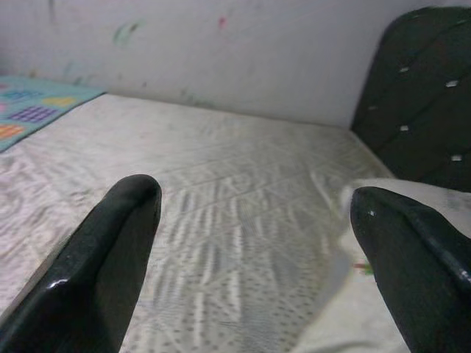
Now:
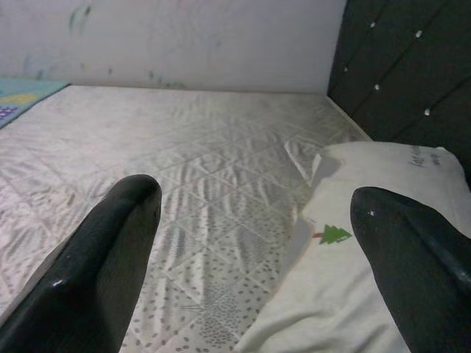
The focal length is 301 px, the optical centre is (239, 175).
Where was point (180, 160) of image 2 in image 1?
[212, 177]
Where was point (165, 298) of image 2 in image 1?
[204, 312]
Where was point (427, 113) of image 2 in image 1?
[455, 159]
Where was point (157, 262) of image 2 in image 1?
[193, 276]
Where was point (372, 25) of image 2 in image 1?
[404, 69]
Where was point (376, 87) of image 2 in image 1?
[403, 128]
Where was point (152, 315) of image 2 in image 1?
[192, 328]
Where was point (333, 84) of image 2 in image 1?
[358, 121]
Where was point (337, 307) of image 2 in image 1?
[387, 340]
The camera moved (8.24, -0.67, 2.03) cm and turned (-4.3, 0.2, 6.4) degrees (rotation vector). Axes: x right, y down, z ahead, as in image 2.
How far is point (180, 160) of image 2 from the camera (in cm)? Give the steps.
Match in image 1: (212, 177)
Lens distortion: small
With the camera's turn undone = (212, 177) rotated by (4.3, -0.2, -6.4) degrees = (210, 157)
Shift in x = 210 - 180 = 30 px
Pixels from centre = 210 - 239 = -29 px
Depth = (focal length * move right - pixels from centre * move ahead) / shift = (301 * 8.24 - (-29) * 2.03) / 30 = (2480.24 - (-58.87)) / 30 = 2539.11 / 30 = 84.6 cm
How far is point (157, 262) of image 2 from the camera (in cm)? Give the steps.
Match in image 1: (193, 276)
Lens distortion: small
With the camera's turn undone = (193, 276) rotated by (4.3, -0.2, -6.4) degrees = (203, 256)
Shift in x = 203 - 157 = 46 px
Pixels from centre = 203 - 239 = -36 px
Depth = (focal length * move right - pixels from centre * move ahead) / shift = (301 * 8.24 - (-36) * 2.03) / 46 = (2480.24 - (-73.08)) / 46 = 2553.32 / 46 = 55.5 cm
